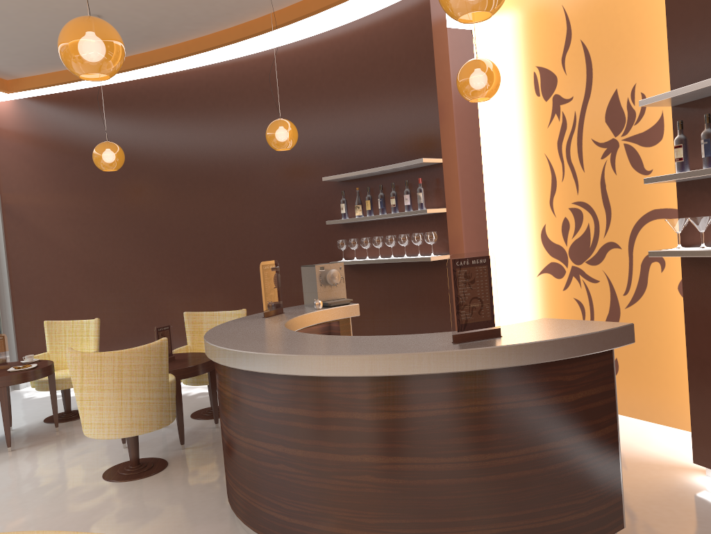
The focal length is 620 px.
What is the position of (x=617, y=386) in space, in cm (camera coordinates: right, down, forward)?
(216, 99, 507)

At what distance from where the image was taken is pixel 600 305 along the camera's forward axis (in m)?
5.14

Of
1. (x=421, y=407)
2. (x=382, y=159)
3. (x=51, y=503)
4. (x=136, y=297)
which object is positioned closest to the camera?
(x=421, y=407)

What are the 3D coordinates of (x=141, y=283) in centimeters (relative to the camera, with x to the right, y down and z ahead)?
(-268, 20, 773)

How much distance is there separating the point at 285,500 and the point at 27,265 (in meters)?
6.49

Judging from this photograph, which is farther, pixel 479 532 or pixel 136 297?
pixel 136 297

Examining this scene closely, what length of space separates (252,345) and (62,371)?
14.1ft

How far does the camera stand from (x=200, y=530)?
142 inches

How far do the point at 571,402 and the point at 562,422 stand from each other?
0.10 metres

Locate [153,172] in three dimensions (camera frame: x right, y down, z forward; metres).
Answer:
(-2.49, -1.17, 7.58)

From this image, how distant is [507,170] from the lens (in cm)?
593

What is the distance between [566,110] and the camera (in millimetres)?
5253

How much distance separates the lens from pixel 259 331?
12.6ft

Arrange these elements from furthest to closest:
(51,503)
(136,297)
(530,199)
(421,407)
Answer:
(136,297), (530,199), (51,503), (421,407)

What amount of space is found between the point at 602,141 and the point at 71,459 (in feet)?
16.7

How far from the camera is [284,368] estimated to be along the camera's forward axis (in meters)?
2.96

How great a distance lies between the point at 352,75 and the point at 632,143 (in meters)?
2.82

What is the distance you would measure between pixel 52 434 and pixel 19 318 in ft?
9.44

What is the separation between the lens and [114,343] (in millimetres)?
7890

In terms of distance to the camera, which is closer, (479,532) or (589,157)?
(479,532)

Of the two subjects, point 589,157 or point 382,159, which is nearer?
point 589,157

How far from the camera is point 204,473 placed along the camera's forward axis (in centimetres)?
453

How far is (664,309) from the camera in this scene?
463 cm
